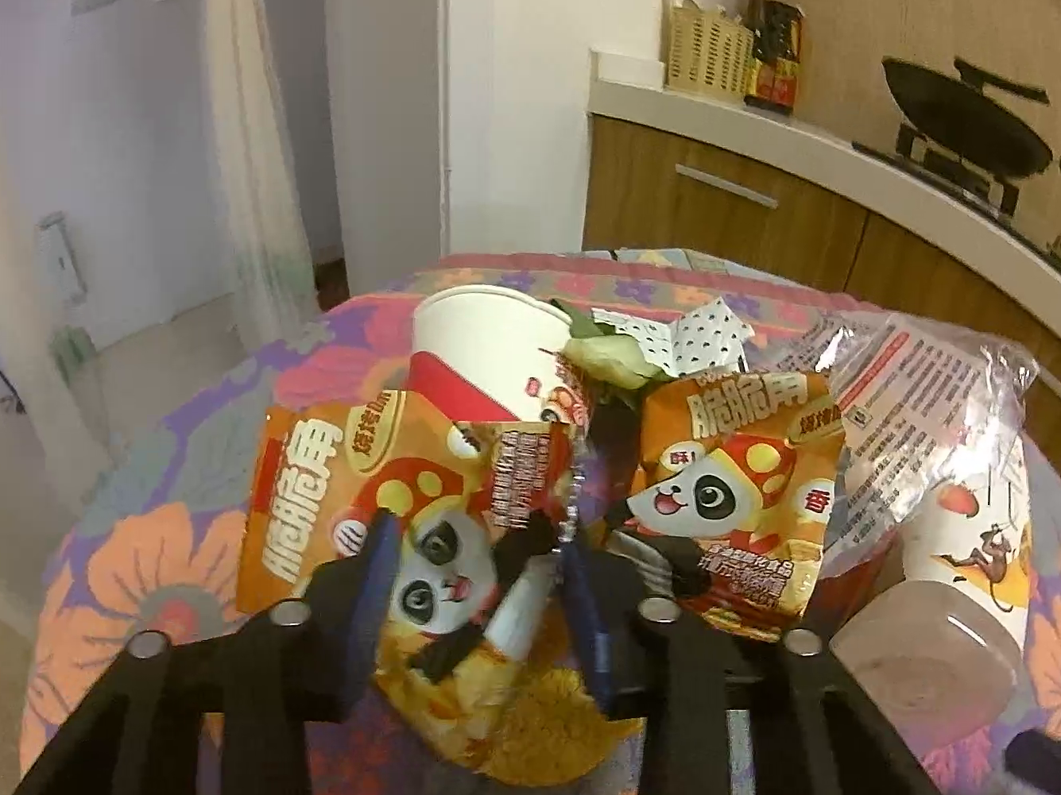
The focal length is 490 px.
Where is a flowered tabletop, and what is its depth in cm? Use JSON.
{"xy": [159, 588], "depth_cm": 14.6}
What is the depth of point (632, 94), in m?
0.528
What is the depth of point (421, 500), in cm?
11.8
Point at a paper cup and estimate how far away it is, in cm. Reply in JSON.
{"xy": [478, 357], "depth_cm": 15.6}
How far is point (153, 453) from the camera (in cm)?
19.8
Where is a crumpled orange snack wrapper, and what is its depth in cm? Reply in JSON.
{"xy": [398, 509], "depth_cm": 11.9}
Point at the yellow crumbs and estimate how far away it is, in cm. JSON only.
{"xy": [550, 731], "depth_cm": 10.8}
